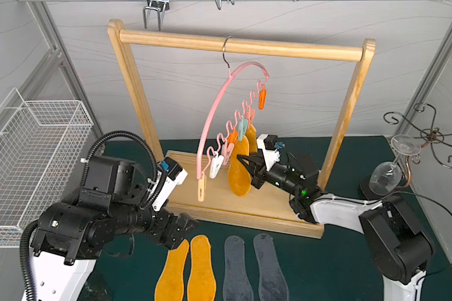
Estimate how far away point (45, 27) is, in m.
0.884
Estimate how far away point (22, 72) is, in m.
0.815
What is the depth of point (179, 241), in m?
0.558
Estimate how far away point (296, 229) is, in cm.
95.4
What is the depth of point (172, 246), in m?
0.554
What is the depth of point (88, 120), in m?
0.813
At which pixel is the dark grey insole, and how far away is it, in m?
(274, 293), 0.856 m
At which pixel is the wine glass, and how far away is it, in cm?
(386, 177), 87.5 cm
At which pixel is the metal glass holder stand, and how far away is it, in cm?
(400, 126), 120.2 cm
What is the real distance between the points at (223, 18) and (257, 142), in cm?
40.2
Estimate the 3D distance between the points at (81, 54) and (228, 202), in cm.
66.1
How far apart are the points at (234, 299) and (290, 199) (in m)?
0.322
